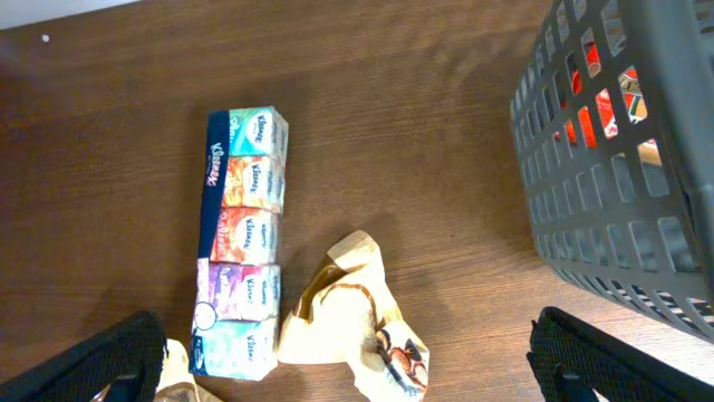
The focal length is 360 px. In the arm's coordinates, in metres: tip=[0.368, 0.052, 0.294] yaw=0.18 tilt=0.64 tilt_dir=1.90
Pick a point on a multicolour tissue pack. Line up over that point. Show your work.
Multicolour tissue pack: pixel (234, 333)
Where the gripper would land: (386, 284)
Offset right in the image: about -0.142 m
Offset up in the image: about -0.045 m
Image right, in the arm's axes = (cos(yaw), sin(yaw)) = (cos(0.18), sin(0.18)) = (0.984, 0.179)
Image up, in the arm's axes = (-sin(yaw), cos(yaw)) = (-0.179, 0.984)
Move = offset right * image right + offset up * image up = -0.142 * (0.984, 0.179) + (-0.045) * (-0.179, 0.984) = (-0.132, -0.070) m
Goal = tip + move = (0.368, 0.052) + (-0.132, -0.070) = (0.236, -0.018) m
Length of the move = sqrt((-0.132)^2 + (-0.070)^2) = 0.149 m
Lined up before moving (within 0.02 m)? 0.149 >= 0.02, so no
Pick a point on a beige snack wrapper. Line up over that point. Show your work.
Beige snack wrapper: pixel (346, 327)
Where the gripper would land: (386, 284)
Offset right in the image: about -0.040 m
Offset up in the image: about -0.041 m
Image right, in the arm's axes = (cos(yaw), sin(yaw)) = (cos(0.18), sin(0.18)) = (0.984, 0.179)
Image up, in the arm's axes = (-sin(yaw), cos(yaw)) = (-0.179, 0.984)
Move = offset right * image right + offset up * image up = -0.040 * (0.984, 0.179) + (-0.041) * (-0.179, 0.984) = (-0.032, -0.048) m
Goal = tip + move = (0.368, 0.052) + (-0.032, -0.048) = (0.336, 0.004) m
Length of the move = sqrt((-0.032)^2 + (-0.048)^2) = 0.058 m
Lined up before moving (within 0.02 m)? 0.058 >= 0.02, so no
